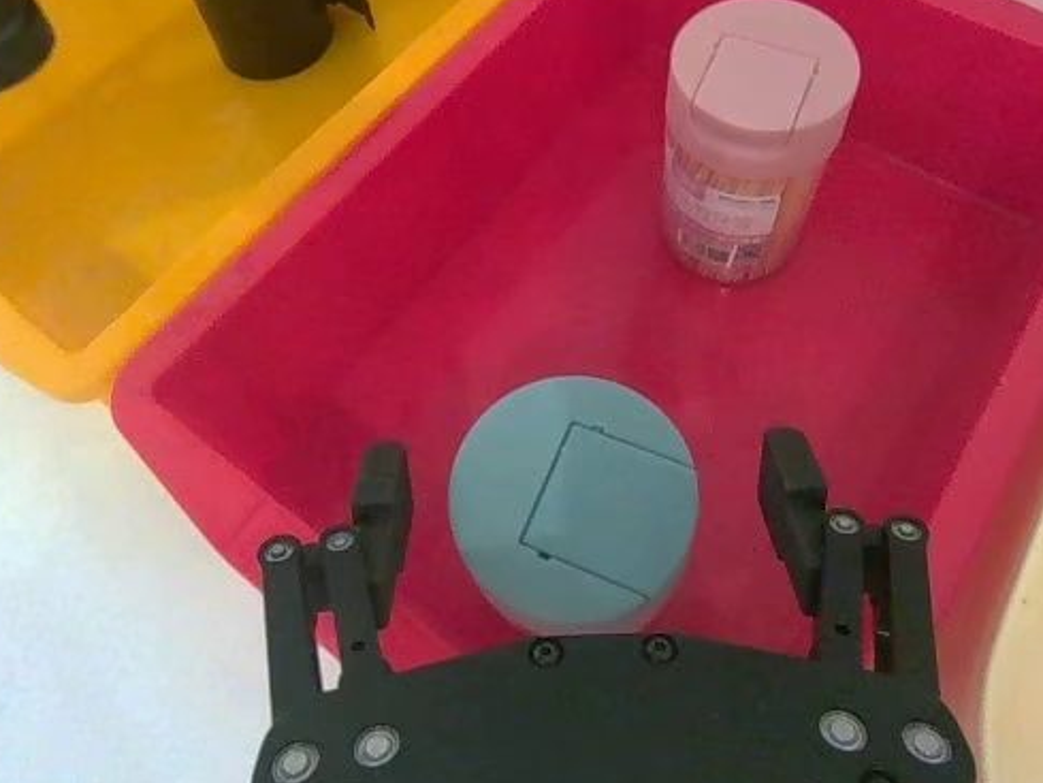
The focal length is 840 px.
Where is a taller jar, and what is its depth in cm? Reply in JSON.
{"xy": [760, 137], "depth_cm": 21.1}
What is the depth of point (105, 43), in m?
0.338
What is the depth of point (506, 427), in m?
0.168
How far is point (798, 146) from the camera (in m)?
0.214
